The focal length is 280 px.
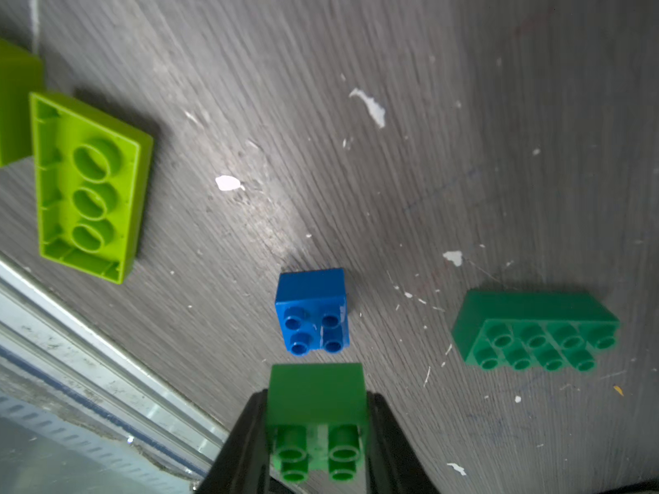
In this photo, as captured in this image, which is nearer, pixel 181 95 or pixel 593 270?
pixel 181 95

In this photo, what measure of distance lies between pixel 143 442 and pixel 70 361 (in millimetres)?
97

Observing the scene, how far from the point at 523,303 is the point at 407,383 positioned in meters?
0.087

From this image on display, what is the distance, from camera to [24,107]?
0.285ft

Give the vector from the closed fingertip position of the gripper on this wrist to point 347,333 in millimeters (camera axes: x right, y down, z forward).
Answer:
(10, -13, 37)

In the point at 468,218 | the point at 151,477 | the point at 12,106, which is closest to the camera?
the point at 12,106

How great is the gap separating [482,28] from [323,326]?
0.113 metres

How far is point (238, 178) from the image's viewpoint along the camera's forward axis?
0.110 metres

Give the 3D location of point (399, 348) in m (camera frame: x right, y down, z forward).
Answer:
(0.041, 0.057, 0.166)

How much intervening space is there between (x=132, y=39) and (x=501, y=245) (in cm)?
15.9

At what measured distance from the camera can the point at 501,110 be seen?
9.9 cm

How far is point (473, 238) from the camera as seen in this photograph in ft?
0.416

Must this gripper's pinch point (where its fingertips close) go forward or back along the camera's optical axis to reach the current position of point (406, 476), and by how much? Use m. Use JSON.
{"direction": "back", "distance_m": 0.035}

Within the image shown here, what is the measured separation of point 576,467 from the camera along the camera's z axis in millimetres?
259

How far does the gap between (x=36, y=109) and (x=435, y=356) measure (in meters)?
0.206

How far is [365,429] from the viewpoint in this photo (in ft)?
0.275

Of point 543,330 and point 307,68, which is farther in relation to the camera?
point 543,330

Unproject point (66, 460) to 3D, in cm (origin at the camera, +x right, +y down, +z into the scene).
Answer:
(-22.8, 17.3, 23.2)

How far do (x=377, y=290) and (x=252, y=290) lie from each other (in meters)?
0.064

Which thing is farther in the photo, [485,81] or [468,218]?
[468,218]

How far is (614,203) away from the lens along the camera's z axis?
119 millimetres

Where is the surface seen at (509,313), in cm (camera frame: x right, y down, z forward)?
(8.5, 2.9, 13.3)

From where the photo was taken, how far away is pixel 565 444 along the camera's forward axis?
0.235 m

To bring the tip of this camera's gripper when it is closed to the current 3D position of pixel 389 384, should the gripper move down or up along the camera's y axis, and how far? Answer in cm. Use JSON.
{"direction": "down", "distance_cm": 3.5}

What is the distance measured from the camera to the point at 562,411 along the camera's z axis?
0.207m

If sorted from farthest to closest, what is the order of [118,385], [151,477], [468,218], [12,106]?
[151,477], [118,385], [468,218], [12,106]

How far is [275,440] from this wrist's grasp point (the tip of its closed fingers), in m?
0.019
